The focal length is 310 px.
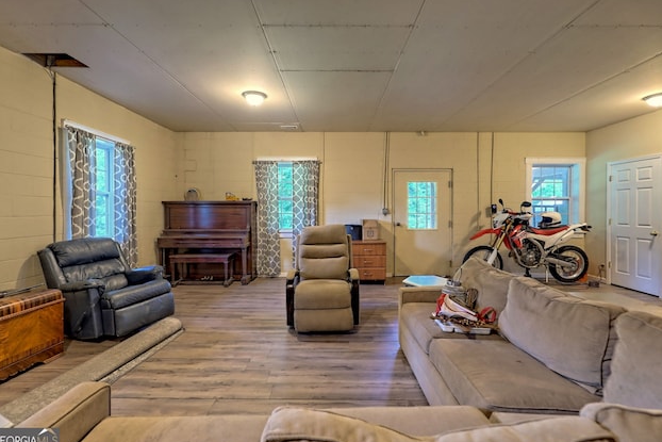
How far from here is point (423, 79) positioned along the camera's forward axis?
134 inches

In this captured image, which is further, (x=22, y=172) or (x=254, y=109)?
(x=254, y=109)

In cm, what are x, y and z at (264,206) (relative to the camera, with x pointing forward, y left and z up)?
(572, 124, 28)

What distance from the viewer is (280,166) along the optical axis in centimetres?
575

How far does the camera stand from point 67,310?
2878 mm

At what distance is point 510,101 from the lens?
160 inches

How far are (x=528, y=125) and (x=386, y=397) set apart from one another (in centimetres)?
512

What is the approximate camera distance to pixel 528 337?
1.68m

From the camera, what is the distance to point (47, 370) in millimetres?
2402

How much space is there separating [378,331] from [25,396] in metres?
2.76

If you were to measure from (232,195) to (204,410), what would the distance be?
429cm

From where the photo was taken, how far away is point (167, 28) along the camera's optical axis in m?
2.46

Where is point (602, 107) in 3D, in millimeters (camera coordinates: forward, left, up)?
(4224, -3747, 1569)

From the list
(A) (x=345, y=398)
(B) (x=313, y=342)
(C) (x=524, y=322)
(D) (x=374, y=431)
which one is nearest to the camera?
(D) (x=374, y=431)

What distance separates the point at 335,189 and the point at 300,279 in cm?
261

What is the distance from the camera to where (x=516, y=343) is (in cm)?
177

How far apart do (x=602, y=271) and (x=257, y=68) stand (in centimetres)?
629

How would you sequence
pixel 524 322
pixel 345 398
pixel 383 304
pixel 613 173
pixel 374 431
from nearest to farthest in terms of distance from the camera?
pixel 374 431 < pixel 524 322 < pixel 345 398 < pixel 383 304 < pixel 613 173

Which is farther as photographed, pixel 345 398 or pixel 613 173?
pixel 613 173

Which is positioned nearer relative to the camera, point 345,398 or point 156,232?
point 345,398

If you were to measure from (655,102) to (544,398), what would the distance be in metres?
4.64

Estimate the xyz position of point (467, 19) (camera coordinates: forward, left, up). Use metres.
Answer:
(2.35, -1.05, 1.54)

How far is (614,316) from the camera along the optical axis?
137cm
